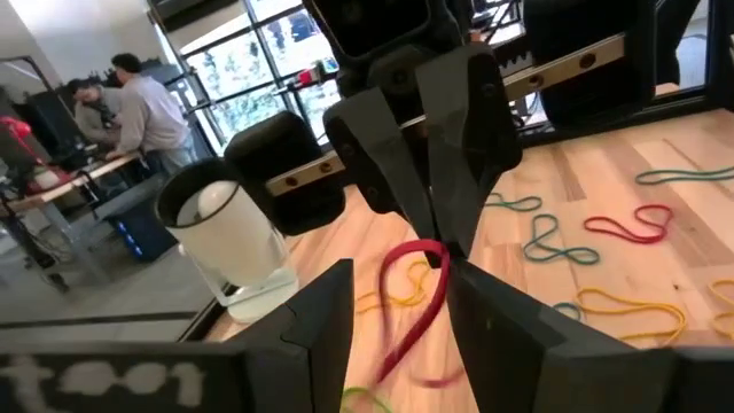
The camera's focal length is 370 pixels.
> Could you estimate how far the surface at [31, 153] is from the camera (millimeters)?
Roughly 2626 mm.
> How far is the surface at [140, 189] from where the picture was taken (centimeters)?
Roughly 307.5 cm.
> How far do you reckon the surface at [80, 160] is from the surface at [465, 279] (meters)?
~3.681 m
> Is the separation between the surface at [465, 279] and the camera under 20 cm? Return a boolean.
true
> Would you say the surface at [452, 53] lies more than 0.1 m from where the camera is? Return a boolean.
true
